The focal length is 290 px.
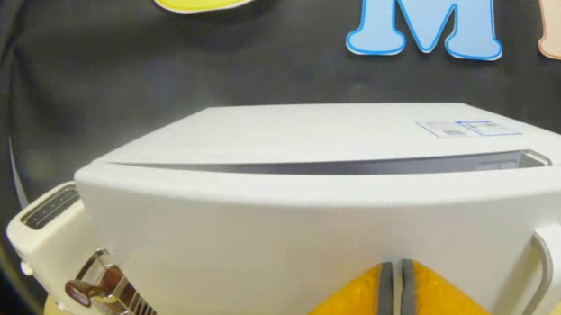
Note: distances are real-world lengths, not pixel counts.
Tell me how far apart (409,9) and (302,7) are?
0.713ft

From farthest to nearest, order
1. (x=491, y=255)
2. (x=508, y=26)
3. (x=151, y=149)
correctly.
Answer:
(x=508, y=26), (x=151, y=149), (x=491, y=255)

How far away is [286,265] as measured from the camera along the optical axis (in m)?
0.151

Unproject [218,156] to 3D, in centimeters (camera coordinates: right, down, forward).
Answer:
(-4.4, 0.0, 20.0)

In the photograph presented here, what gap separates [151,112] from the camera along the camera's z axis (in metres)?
0.543

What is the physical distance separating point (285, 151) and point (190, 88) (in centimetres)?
40.5

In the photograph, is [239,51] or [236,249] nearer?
[236,249]

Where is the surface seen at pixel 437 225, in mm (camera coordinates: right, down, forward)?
(75, 41, 124)

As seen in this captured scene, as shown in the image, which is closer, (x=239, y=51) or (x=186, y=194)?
(x=186, y=194)

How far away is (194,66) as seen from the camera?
51.8cm

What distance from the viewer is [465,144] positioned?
182 mm

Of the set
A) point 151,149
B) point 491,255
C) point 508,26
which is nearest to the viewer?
point 491,255

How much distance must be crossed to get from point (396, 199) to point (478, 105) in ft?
1.837

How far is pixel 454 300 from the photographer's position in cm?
9.0

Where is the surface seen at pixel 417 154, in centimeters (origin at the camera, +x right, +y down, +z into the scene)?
(8.8, -0.2, 17.2)

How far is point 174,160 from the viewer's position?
0.645ft

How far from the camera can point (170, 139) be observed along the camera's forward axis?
26.0cm

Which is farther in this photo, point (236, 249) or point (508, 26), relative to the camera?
point (508, 26)

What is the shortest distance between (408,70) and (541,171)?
0.453 m

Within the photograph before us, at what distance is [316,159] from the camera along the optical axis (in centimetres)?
17.9

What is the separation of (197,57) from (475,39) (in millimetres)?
585

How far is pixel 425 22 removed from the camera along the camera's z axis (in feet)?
1.531

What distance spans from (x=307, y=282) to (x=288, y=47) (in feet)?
1.538
